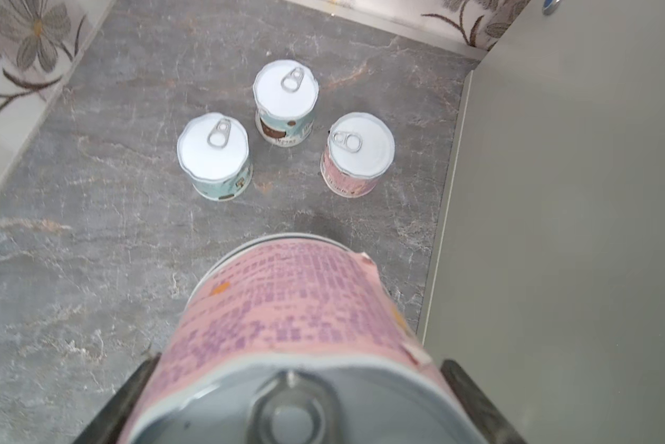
Input: What gripper opening do I need for the blue can at pixel column 286, row 91? Give it in m. Tell me briefly.
Output: Approximately 0.067 metres.
Input: open gripper how much for the short pink can at pixel column 357, row 159? Give it in m. Tell me briefly.
Output: It measures about 0.071 metres.
Input: Calculate the distance from the short pink can at pixel column 357, row 159 to the blue can at pixel column 286, row 91. Give it in m. Tell me briefly.
Output: 0.108 metres
